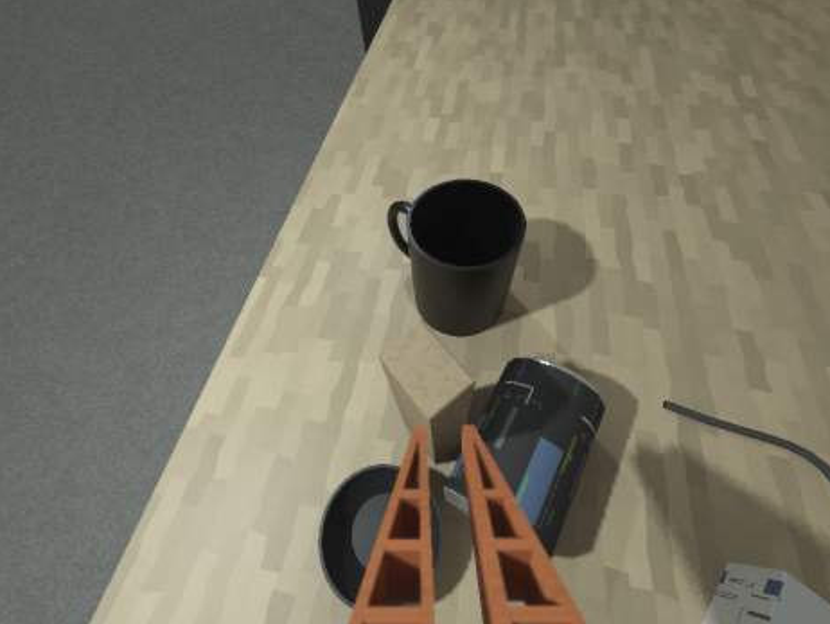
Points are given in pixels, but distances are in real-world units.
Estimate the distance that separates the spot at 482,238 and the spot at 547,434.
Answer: 18.2 centimeters
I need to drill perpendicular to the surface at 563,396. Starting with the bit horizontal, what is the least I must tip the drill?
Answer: 83 deg
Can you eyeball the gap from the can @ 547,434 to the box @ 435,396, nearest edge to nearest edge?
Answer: 0.5 centimeters
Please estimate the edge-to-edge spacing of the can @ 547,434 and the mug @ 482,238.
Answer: 4.5 centimeters
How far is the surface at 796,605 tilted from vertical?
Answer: 90 deg
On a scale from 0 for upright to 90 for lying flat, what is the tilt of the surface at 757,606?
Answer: 0 deg
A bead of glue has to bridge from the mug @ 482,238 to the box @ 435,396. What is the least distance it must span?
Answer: 6.4 centimeters
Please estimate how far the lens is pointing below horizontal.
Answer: 62 deg
